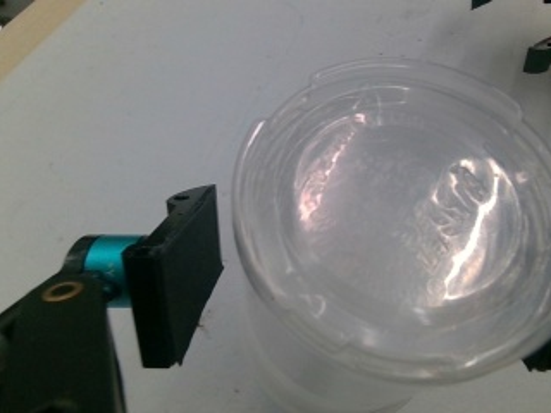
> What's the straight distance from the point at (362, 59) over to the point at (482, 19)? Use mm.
My estimate is 137 mm.
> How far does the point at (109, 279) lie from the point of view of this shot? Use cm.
I'd say 8.4 cm.
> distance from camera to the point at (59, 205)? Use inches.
Estimated at 10.3 in.
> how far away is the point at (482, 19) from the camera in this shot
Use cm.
It's about 34.5 cm away.
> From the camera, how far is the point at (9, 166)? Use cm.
Close to 27.8 cm.
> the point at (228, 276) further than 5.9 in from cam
yes
